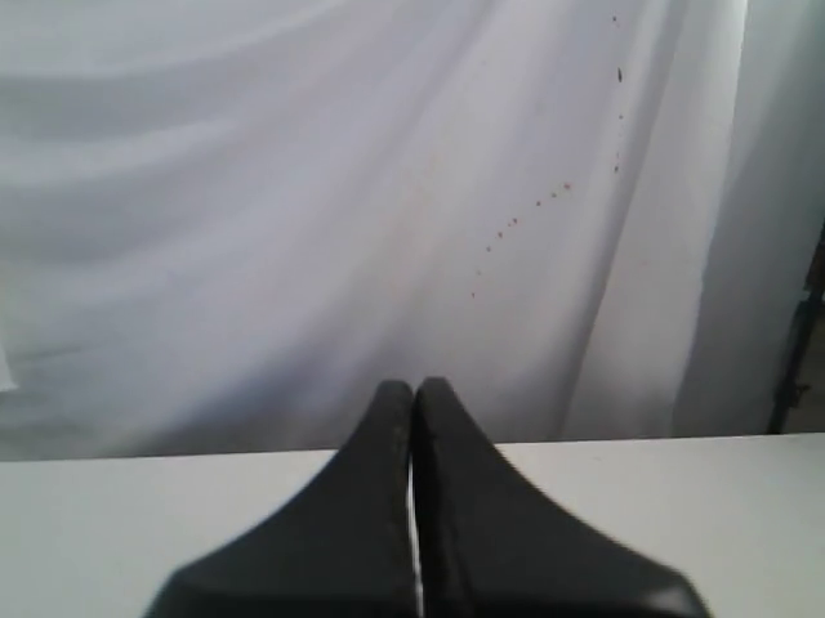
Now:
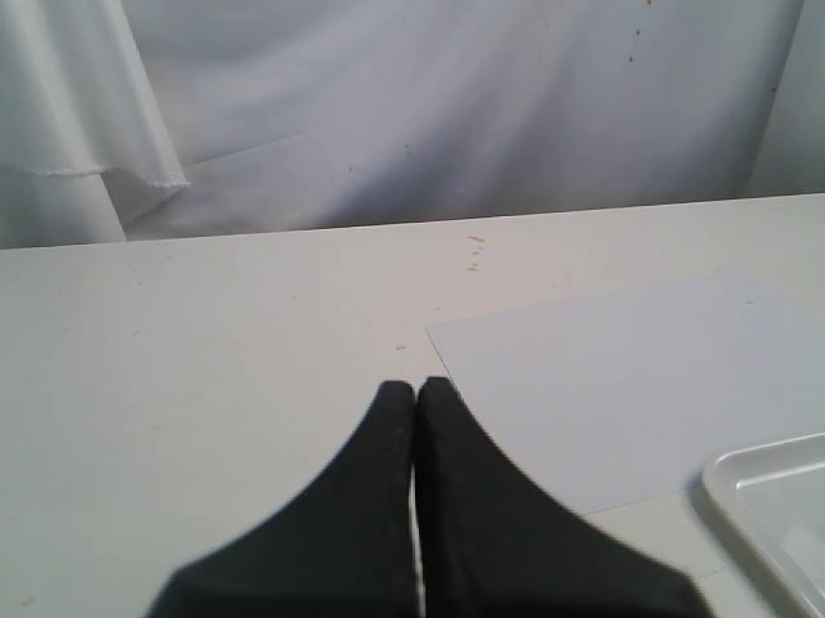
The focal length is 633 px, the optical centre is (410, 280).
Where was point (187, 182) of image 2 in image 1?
[14, 385]
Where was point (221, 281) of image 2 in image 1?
[30, 537]
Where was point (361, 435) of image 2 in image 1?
on the gripper
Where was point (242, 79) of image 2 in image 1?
[95, 287]
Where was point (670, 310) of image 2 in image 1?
hidden
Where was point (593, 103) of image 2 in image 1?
[437, 340]
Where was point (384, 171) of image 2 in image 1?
[234, 387]
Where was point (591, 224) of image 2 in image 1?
hidden
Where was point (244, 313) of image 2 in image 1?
[51, 590]
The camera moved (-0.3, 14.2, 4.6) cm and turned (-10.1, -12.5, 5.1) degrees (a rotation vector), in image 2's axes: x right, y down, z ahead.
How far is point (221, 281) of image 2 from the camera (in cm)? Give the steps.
Same point in image 1: (30, 537)
Lens distortion: small
With the camera's turn undone = (30, 537) rotated by (10.1, 12.5, -5.1) degrees = (228, 420)
Shift in y = 420 - 281 = 139 px
Pixels from centre = 420 - 280 = 140 px
Depth = (focal length · move down - pixels from centre · move ahead) / shift = (633 · 14.2 - 140 · 4.6) / 139 = (8988.6 - 644) / 139 = 8344.6 / 139 = 60.0 cm
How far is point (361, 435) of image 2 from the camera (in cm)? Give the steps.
Same point in image 1: it moves with the camera, so can't triangulate
Estimated depth ≈ 9.3 cm
